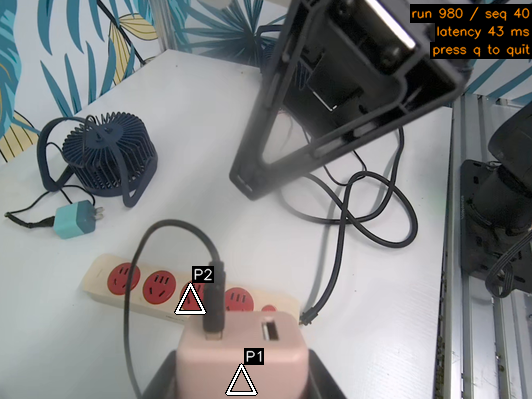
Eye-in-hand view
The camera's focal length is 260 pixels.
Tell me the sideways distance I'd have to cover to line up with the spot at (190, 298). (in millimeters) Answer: With respect to the gripper tips, the lateral displacement of the spot at (190, 298) is 55 millimetres left.
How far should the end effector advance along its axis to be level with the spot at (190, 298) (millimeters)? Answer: In the gripper's forward direction, the gap from the tips to the spot at (190, 298) measures 154 millimetres.
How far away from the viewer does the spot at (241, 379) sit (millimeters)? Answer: Looking through the camera, the spot at (241, 379) is about 73 millimetres away.
